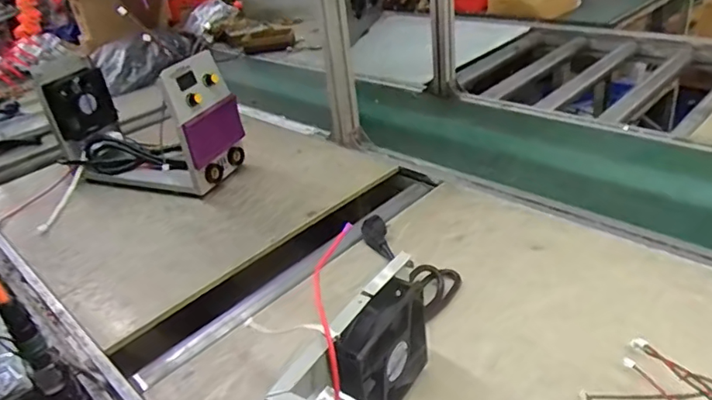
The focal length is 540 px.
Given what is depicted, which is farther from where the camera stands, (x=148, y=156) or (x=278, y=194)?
(x=148, y=156)

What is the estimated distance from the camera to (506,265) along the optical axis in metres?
0.77

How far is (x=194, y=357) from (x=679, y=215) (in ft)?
2.43

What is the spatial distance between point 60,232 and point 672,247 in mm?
983

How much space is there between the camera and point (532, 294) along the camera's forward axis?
0.71 m

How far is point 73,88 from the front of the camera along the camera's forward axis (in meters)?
1.08

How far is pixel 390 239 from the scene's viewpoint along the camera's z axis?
836 millimetres

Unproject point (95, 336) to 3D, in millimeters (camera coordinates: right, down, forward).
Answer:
(-353, 185, 726)

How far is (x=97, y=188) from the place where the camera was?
1.08 meters

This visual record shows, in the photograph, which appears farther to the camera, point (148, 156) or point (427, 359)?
point (148, 156)

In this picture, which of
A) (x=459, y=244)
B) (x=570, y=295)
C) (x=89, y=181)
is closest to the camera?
(x=570, y=295)

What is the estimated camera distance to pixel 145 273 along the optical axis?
0.82 meters

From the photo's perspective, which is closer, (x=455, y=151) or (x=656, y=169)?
(x=656, y=169)

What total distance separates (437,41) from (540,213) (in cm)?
58.1

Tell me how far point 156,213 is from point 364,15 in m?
1.21

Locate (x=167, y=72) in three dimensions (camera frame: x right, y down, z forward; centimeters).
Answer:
(-31.4, -21.2, 89.3)

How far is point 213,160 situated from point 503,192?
0.53 metres

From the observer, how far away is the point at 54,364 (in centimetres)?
60.0

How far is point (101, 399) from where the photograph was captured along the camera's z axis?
0.63 metres

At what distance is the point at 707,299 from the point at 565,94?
2.804 ft

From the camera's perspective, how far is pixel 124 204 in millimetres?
1011

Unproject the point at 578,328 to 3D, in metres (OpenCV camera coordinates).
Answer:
(0.269, 0.156, 0.652)

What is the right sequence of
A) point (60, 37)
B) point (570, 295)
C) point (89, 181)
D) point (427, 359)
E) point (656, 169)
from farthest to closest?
point (60, 37) → point (89, 181) → point (656, 169) → point (570, 295) → point (427, 359)
